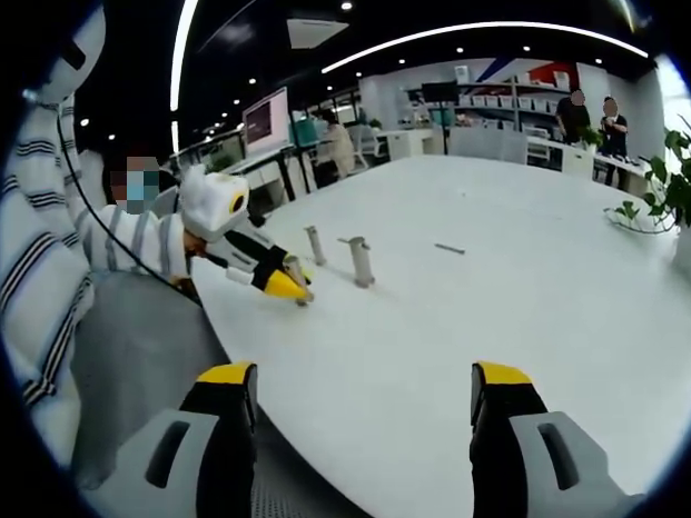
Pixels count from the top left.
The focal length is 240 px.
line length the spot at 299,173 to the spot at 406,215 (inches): 76
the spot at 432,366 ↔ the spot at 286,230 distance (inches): 17
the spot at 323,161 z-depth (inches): 96
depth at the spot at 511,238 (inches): 13
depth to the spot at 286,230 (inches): 21
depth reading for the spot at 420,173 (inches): 30
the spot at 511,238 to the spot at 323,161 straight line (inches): 95
